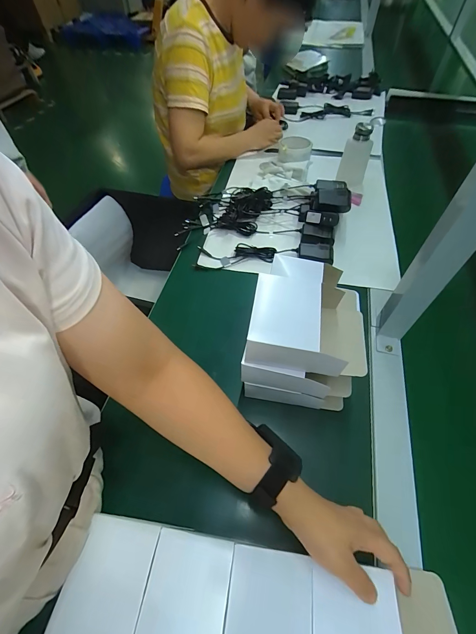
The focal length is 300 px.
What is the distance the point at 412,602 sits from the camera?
32.3 centimetres

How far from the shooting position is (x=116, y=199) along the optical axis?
969 millimetres

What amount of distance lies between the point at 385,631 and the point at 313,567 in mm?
74

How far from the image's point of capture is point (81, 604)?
0.283 m

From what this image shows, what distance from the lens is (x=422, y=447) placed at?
67.6 cm

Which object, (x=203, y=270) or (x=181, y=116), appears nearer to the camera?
(x=203, y=270)

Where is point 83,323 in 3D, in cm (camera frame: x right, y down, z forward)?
(-13.6, 0.6, 26.0)

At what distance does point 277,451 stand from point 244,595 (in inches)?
5.36

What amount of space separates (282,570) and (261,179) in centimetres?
80.2

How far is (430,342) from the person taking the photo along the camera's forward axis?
0.625 metres

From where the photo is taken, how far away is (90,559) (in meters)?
0.304

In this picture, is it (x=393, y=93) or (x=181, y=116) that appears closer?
(x=181, y=116)

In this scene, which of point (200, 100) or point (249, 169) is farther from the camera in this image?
point (249, 169)

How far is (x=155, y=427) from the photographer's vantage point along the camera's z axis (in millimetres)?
315

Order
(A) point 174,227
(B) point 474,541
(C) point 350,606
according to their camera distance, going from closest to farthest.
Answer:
1. (C) point 350,606
2. (B) point 474,541
3. (A) point 174,227

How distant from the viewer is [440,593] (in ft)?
1.050

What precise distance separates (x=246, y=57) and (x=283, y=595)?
5.850 ft

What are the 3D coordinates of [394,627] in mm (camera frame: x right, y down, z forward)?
(144, 285, 271)

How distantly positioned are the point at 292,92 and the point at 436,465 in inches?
50.93

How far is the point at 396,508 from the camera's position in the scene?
479mm

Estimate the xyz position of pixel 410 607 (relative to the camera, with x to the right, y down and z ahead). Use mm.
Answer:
(188, 317, 322)

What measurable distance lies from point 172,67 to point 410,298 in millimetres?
742

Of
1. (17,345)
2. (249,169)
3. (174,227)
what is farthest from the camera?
(174,227)
